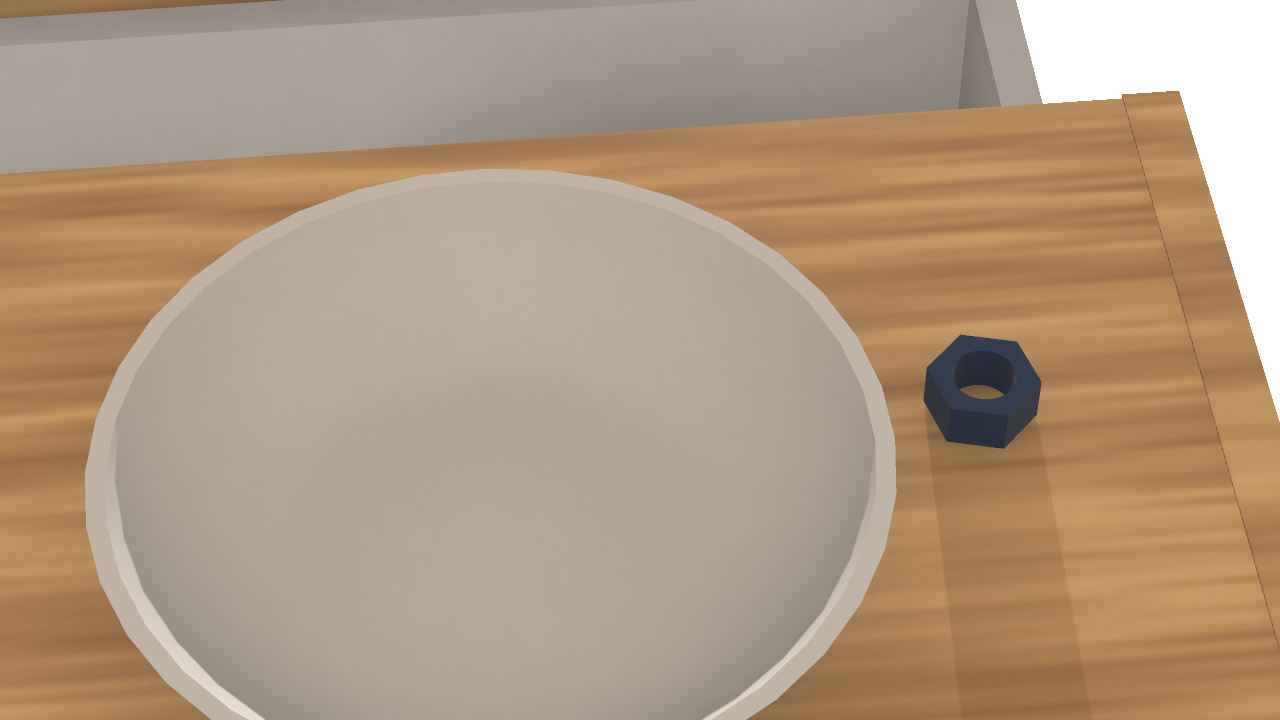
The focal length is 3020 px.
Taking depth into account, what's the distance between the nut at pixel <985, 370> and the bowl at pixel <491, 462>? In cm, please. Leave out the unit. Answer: 8.2
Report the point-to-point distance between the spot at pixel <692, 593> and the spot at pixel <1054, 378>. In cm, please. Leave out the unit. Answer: 7.6
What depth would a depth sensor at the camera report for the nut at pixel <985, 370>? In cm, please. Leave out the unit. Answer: 49.1
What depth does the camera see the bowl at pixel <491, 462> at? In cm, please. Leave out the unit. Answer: 47.9
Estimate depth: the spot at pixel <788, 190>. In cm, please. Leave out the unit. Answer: 52.4
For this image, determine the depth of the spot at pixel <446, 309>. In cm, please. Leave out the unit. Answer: 49.2
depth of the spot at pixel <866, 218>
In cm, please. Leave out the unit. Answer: 51.9
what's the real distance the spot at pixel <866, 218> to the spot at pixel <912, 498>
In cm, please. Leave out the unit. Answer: 6.2
